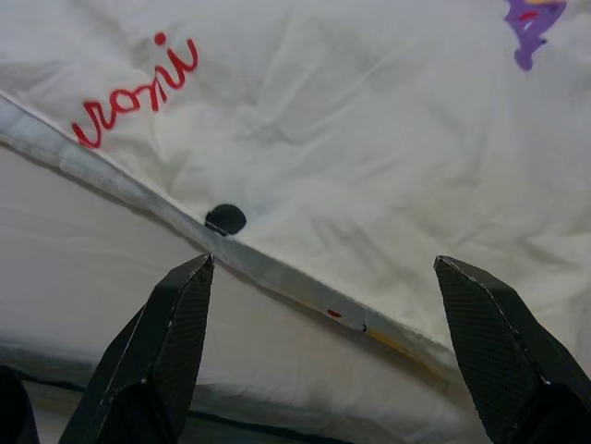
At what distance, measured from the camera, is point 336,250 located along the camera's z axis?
20.2 cm

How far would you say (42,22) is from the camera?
250mm

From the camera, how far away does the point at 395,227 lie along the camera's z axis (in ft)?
0.66

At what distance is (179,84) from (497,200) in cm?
19.4

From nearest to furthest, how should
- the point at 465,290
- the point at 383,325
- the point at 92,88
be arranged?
the point at 465,290, the point at 383,325, the point at 92,88

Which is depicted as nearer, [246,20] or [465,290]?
[465,290]

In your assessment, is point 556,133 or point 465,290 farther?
point 556,133

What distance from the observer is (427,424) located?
0.771 ft

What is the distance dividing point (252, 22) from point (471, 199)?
6.58 inches

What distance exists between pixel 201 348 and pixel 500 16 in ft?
0.87

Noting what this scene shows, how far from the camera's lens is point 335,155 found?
0.21 metres

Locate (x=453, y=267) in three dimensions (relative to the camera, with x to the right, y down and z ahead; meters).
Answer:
(0.044, 0.013, 0.103)

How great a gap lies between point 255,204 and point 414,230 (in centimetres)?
8.7

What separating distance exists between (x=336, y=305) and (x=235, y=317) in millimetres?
71

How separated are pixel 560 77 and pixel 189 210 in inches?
9.06

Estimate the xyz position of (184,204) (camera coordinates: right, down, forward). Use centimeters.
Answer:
(-6.2, -0.9, 21.0)

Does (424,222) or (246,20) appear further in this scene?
(246,20)

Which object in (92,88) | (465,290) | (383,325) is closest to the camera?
(465,290)

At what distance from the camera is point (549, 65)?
0.22 metres

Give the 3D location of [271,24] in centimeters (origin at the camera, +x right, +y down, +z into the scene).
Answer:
(-1.5, -12.1, 23.0)

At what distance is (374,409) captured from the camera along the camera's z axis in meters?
0.23

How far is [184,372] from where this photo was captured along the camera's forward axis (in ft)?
0.27

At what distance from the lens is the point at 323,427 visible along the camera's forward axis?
237 mm
